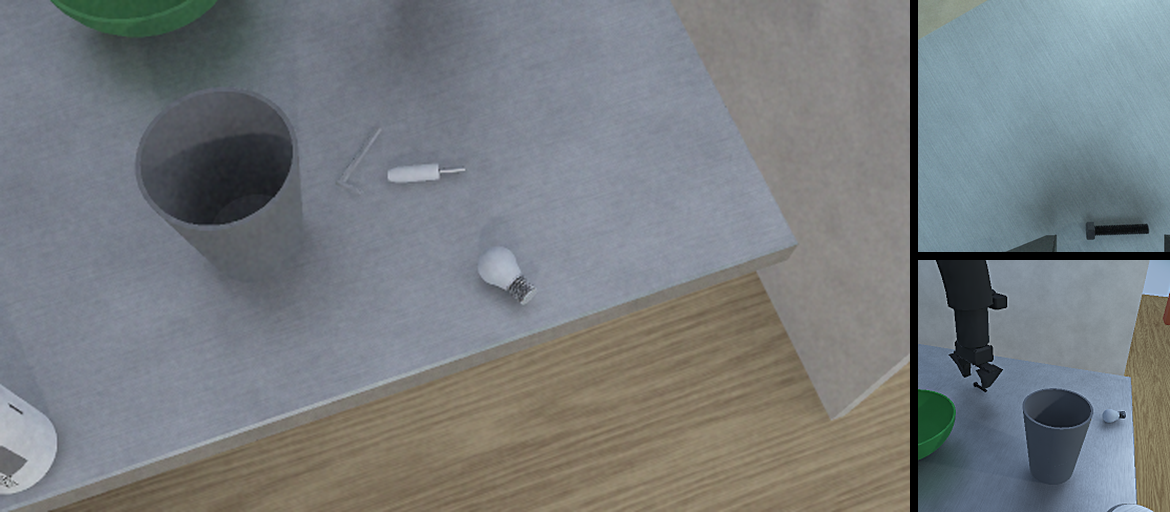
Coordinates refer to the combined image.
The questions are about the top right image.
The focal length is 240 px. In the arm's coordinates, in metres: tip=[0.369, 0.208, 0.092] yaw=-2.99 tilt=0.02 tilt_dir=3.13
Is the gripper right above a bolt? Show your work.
Bolt: at (1114, 230)
Spot straight below the gripper: (1105, 234)
Gap right in the picture: about 0.004 m
Gap up in the picture: about 0.005 m
Picture right, in the arm's axes = (cos(yaw), sin(yaw)) = (cos(-2.99), sin(-2.99)) = (-0.989, -0.151)
Picture up, in the arm's axes = (-sin(yaw), cos(yaw)) = (0.151, -0.989)
Move = gap right * picture right + gap up * picture up = 0.004 * (-0.989, -0.151) + 0.005 * (0.151, -0.989) = (-0.003, -0.006) m
New position = tip + move = (0.369, 0.208) + (-0.003, -0.006) = (0.366, 0.202) m
Distance to move = sqrt((-0.003)^2 + (-0.006)^2) = 0.007 m
Lined up (within 0.02 m)? 0.007 < 0.02, so yes
